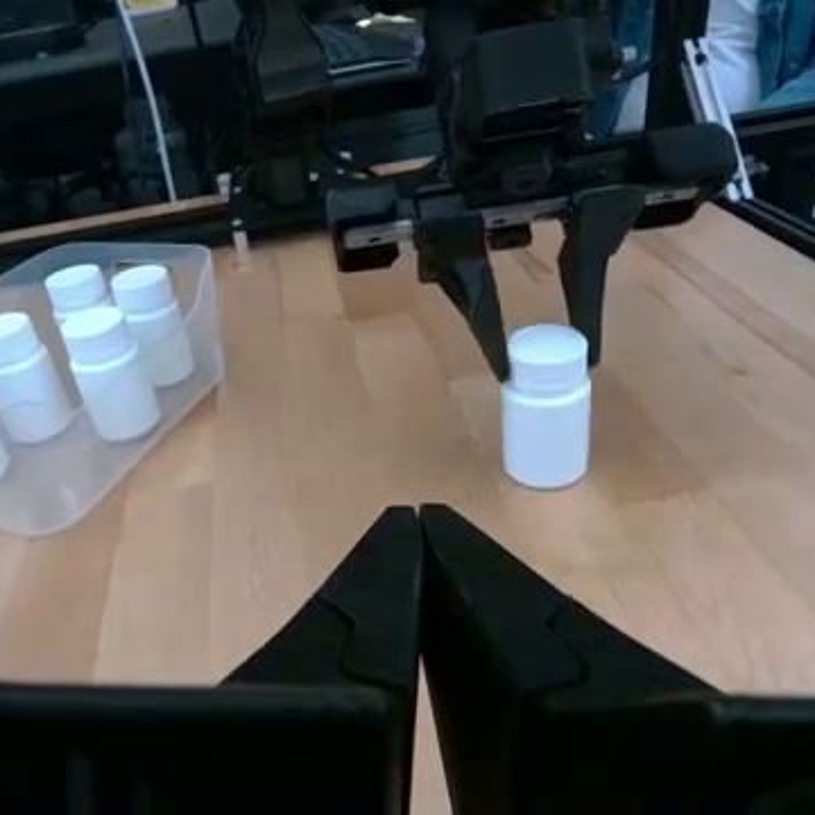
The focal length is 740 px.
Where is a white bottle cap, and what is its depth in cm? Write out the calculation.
Location: (75, 284)
Endpoints: (48, 295), (105, 280)
Span in pixels = √((105 − 48)² + (295 − 280)²) = 59 px
Physical span ≈ 3.7 cm
Depth = focal length × physical span / span in pixels = 740 × 3.7 / 59 = 46.4 cm
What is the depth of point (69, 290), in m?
0.465
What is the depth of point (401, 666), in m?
0.062
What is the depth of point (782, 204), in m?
0.721
